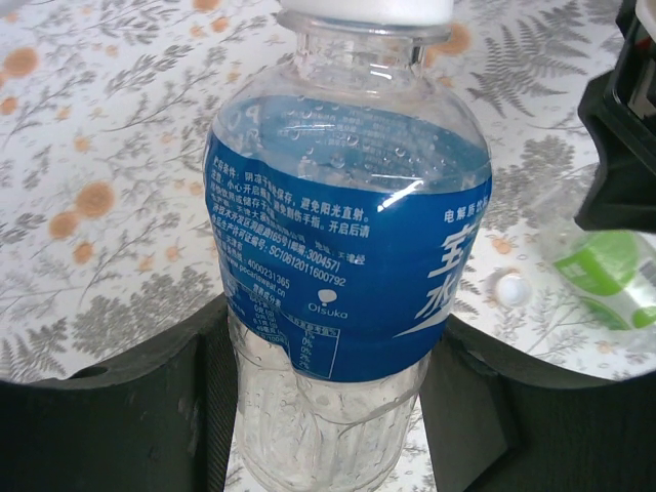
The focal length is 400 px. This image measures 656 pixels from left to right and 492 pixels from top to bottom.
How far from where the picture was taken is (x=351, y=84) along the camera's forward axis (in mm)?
85

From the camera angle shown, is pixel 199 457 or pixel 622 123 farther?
pixel 622 123

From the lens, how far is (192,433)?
0.303 ft

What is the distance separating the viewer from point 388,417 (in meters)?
0.109

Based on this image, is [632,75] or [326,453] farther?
[632,75]

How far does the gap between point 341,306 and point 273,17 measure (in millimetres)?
457

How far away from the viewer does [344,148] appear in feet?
0.244

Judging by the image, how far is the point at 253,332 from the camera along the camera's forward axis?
0.322 feet

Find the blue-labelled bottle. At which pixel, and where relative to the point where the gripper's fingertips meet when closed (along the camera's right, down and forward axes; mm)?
(349, 236), offset (3, -21, -79)

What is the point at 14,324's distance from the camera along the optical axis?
39.0cm

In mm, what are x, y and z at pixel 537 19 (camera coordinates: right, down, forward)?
(225, -239, 419)

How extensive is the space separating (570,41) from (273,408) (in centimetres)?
47.7

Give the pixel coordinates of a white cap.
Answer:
(364, 11)

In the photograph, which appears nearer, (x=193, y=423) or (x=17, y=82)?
(x=193, y=423)

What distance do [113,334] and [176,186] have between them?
0.515 ft

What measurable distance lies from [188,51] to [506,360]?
0.474 metres

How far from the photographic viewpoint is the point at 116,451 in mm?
63

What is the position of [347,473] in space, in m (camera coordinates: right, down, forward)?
(0.007, 0.069, 0.121)

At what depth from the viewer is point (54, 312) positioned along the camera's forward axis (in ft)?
1.278
